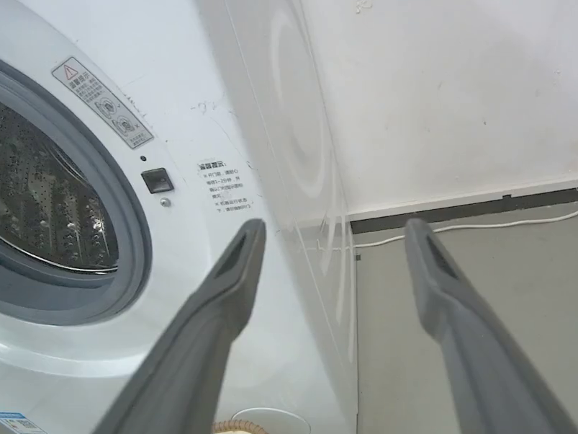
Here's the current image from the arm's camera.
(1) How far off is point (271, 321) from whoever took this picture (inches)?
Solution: Approx. 14.9 inches
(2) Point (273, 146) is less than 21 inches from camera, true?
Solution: Yes
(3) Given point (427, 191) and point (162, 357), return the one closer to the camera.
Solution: Point (162, 357)
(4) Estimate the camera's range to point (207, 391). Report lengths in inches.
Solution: Approx. 2.7 inches
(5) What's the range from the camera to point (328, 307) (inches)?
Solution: Approx. 18.4 inches
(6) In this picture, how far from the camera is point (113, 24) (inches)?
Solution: Approx. 9.4 inches
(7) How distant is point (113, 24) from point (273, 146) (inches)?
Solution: Approx. 6.0 inches
